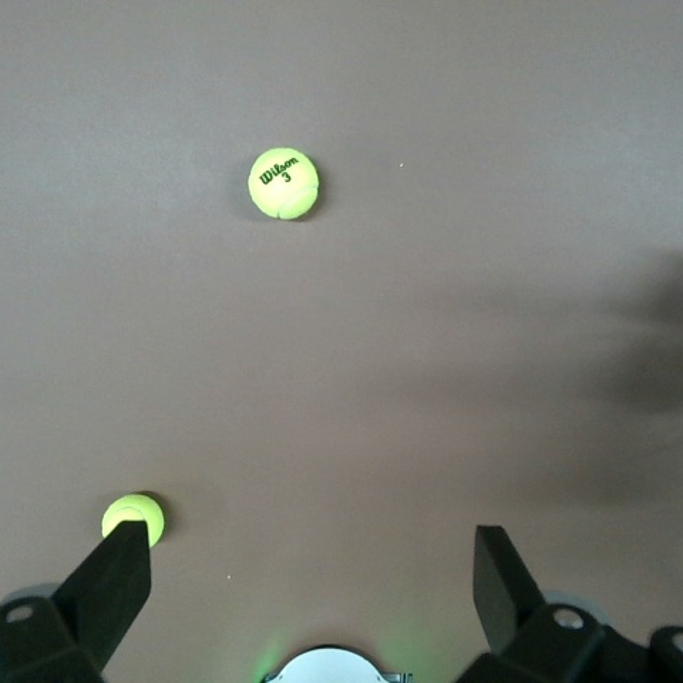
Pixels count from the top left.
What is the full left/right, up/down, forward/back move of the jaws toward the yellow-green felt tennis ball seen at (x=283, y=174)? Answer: 5.1 cm left, 19.5 cm up and 37.8 cm forward
